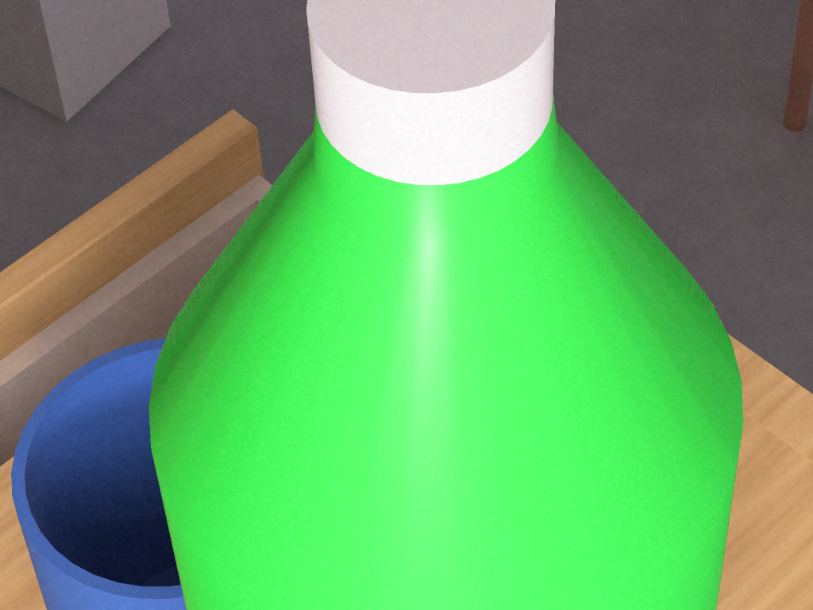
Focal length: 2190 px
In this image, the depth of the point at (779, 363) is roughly 2417 mm.
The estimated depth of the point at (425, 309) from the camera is 277 mm.
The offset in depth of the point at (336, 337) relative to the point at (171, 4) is -2531 mm.
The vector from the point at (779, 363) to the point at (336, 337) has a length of 2176 mm.
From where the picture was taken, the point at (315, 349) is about 285 mm away.
